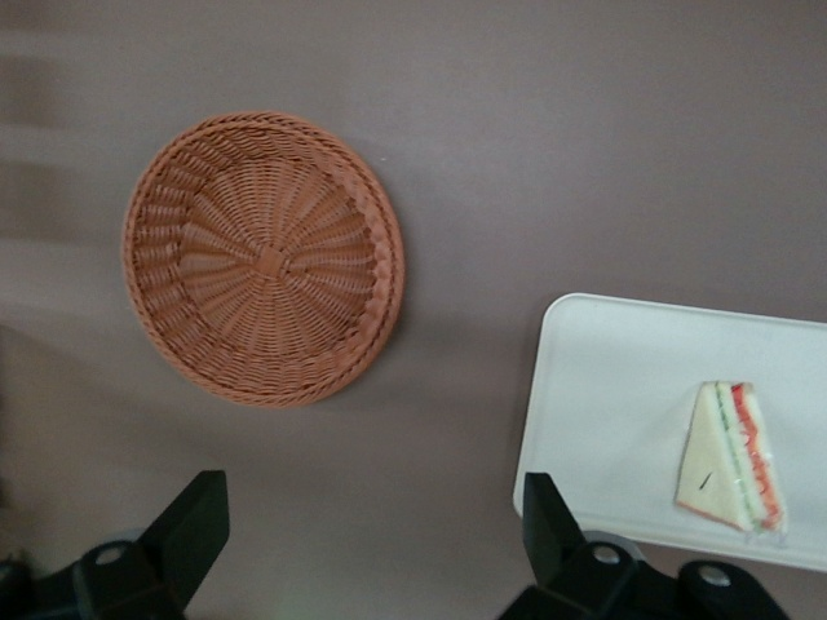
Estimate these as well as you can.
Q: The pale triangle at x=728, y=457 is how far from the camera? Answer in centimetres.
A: 47.2
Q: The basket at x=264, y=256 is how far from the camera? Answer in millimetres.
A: 532
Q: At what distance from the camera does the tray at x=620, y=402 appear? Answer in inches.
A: 21.1
